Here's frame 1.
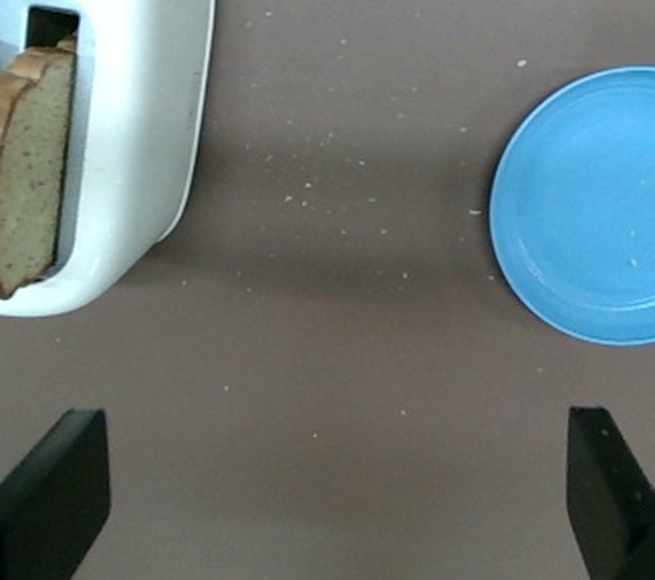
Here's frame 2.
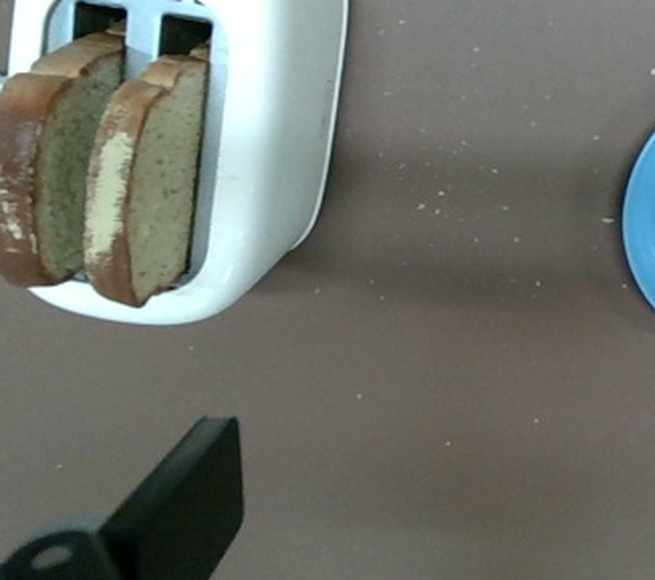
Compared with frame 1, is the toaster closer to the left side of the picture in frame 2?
no
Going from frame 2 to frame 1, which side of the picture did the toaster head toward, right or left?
left
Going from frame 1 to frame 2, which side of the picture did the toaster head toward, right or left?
right
